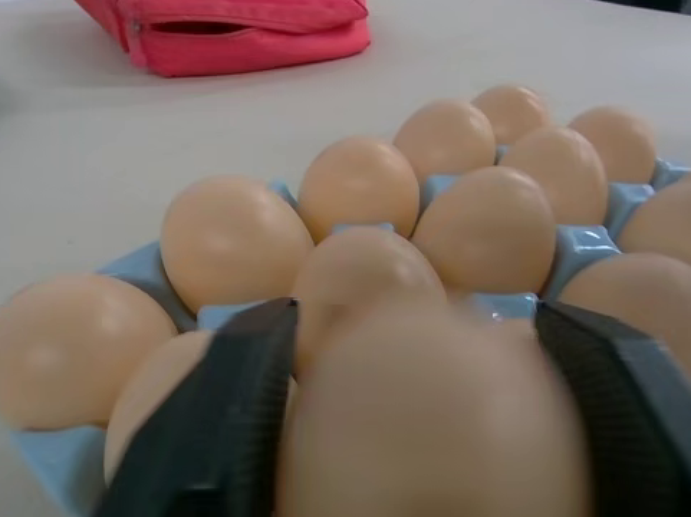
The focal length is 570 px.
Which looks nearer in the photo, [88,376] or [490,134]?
[88,376]

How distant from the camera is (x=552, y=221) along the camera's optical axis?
14.9 centimetres

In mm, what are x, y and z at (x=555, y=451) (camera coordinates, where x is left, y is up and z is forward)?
(-26, -24, 69)

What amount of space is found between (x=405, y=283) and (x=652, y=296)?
5.8cm

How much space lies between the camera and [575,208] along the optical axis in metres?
0.174

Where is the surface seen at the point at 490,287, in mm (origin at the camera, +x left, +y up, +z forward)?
(-38, -8, 146)

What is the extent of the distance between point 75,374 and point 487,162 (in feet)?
0.471

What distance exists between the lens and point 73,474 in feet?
0.374

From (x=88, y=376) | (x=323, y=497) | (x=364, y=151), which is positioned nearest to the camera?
(x=323, y=497)

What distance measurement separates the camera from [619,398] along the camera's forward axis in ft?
0.216

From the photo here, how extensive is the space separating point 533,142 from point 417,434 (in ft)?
0.453

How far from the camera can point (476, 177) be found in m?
0.152

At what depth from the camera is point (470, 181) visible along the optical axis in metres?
0.152

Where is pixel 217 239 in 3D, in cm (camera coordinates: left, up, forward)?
(3.2, 0.5, 14.3)

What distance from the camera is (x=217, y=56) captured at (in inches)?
15.61

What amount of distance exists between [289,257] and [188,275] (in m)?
0.025

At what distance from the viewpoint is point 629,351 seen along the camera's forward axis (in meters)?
0.070

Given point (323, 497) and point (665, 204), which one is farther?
point (665, 204)

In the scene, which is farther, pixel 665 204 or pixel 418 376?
pixel 665 204

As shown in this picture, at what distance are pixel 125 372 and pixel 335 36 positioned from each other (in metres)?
0.351

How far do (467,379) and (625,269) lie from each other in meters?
0.081

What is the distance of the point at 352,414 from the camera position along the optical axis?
7.2 centimetres

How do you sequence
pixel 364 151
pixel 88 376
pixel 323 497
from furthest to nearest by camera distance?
pixel 364 151 > pixel 88 376 > pixel 323 497
